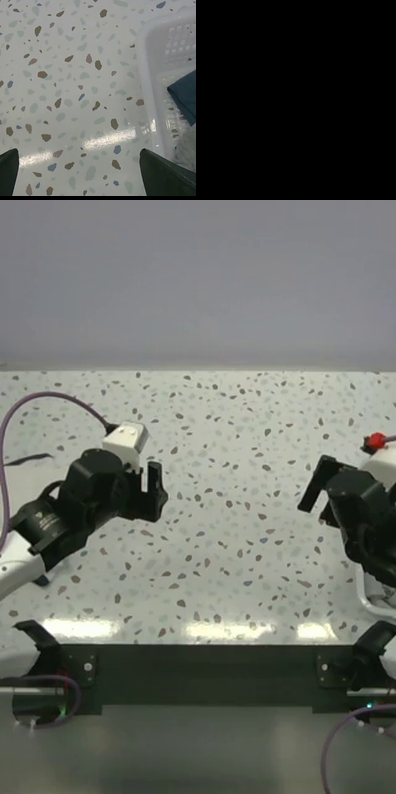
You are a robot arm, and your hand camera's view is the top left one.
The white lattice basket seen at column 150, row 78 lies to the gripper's right.
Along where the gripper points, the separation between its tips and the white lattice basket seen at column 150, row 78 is 0.142m.
